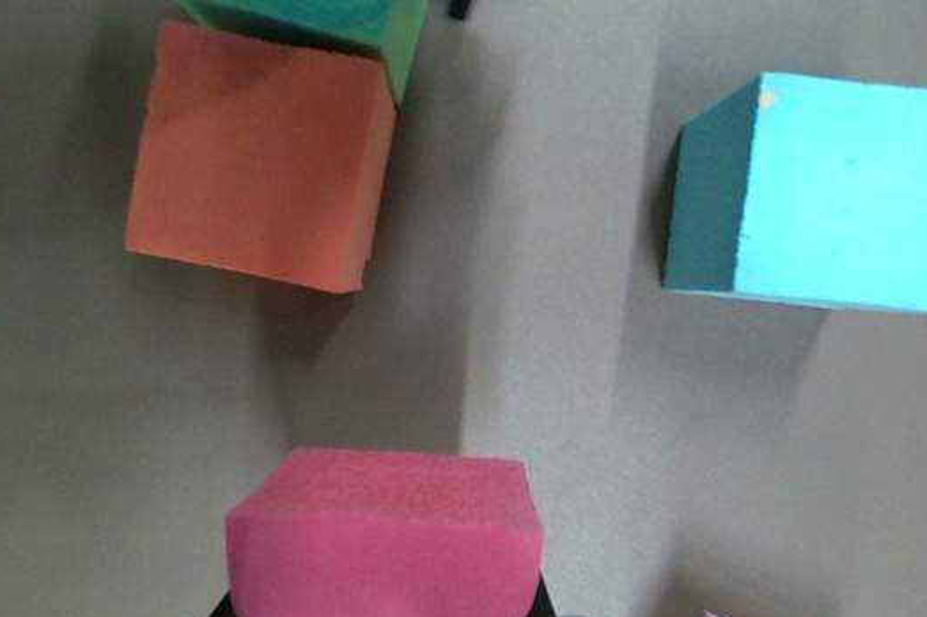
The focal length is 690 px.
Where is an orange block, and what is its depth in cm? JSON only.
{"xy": [266, 135], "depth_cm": 17.9}
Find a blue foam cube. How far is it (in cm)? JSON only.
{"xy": [826, 192], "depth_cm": 18.1}
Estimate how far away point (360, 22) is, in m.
0.177
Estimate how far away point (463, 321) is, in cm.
23.9
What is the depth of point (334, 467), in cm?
14.7
